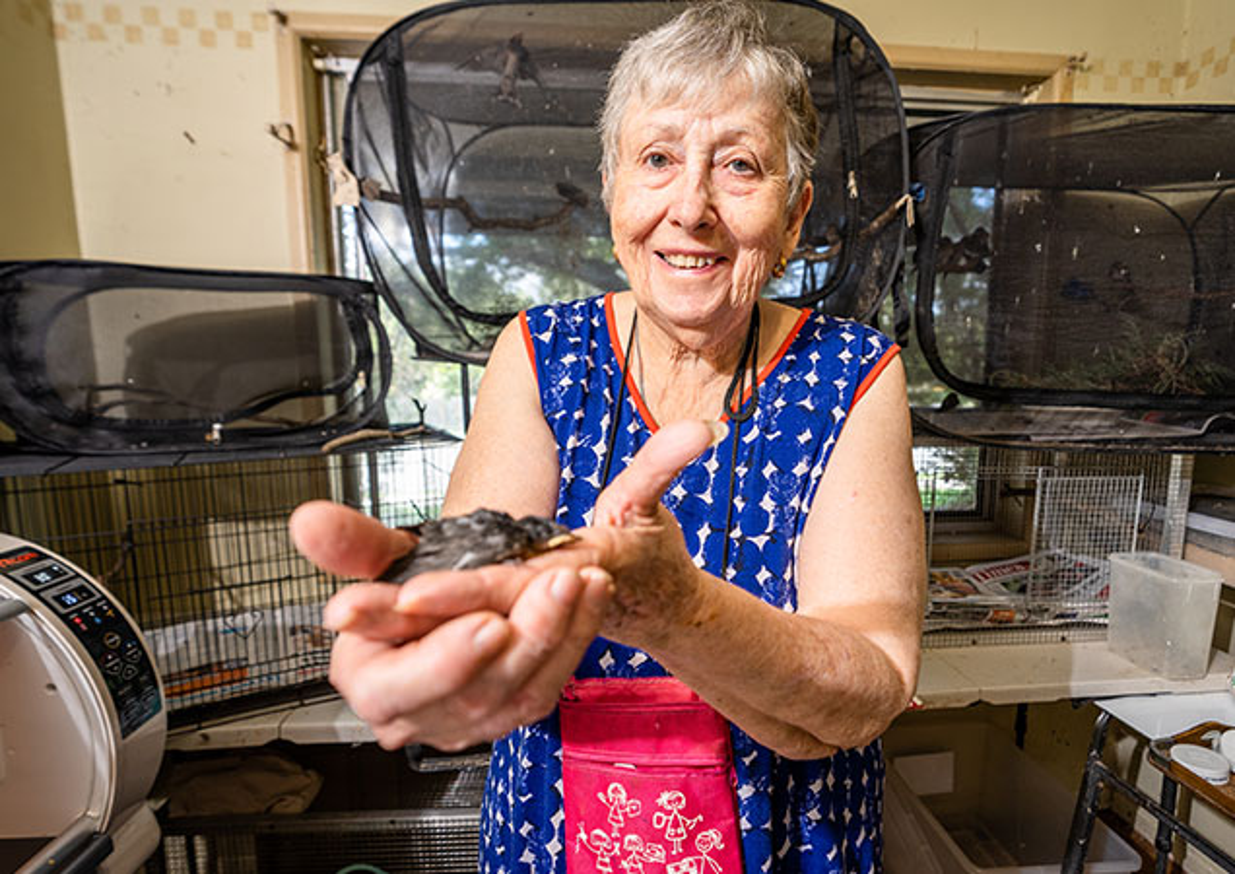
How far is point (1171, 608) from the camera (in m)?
1.26
